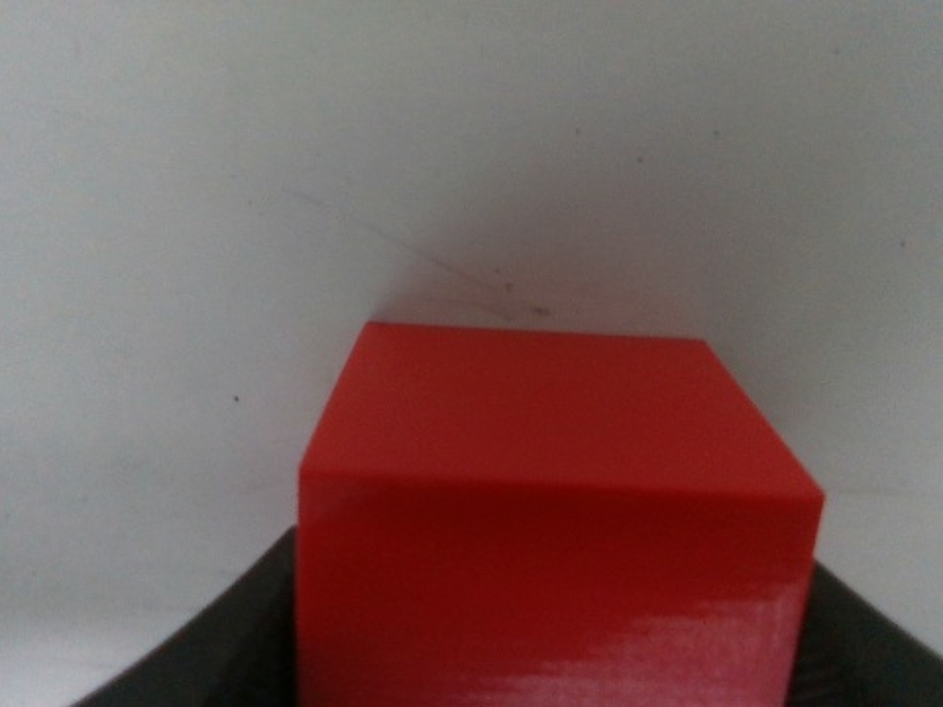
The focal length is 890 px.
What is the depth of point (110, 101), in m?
0.116
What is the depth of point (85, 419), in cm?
12.8
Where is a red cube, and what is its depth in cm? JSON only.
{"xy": [556, 489], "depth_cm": 8.1}
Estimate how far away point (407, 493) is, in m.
0.081
